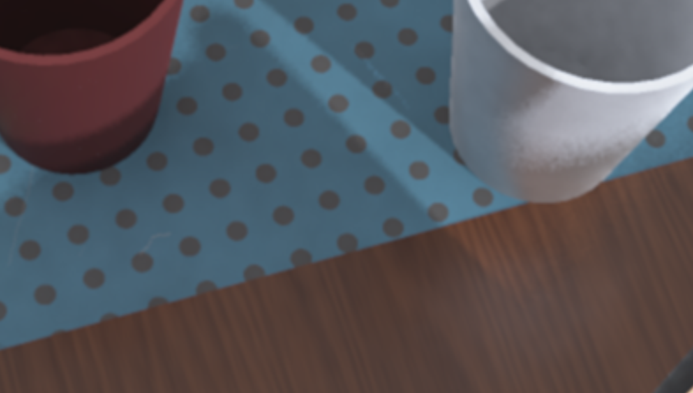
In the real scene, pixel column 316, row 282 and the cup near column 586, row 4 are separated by 13 cm, point to point.
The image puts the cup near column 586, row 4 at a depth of 55 cm.
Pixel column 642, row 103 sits 46 cm from the camera.
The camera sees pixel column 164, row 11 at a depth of 46 cm.
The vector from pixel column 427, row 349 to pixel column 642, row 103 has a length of 12 cm.
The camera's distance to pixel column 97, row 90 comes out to 48 cm.
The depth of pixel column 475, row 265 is 54 cm.
